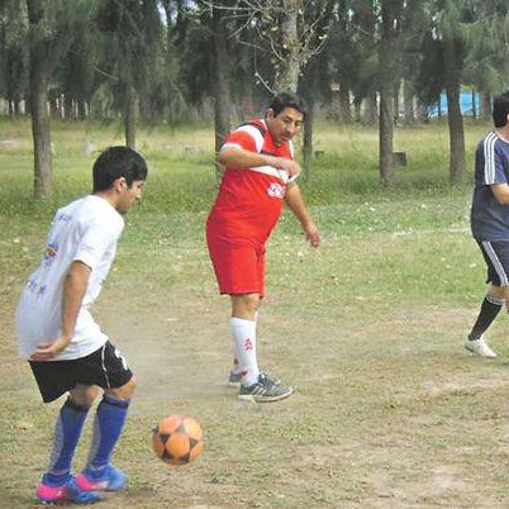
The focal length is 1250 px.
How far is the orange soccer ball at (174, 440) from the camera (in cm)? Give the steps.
Opposite edges: (151, 441), (203, 441)
Real size ≈ 24.3 cm
Apparent size = 203 - 151 = 52 px
Distance from the camera = focal length · real size / apparent size = 1250 · 24.3 / 52 = 584.1 cm
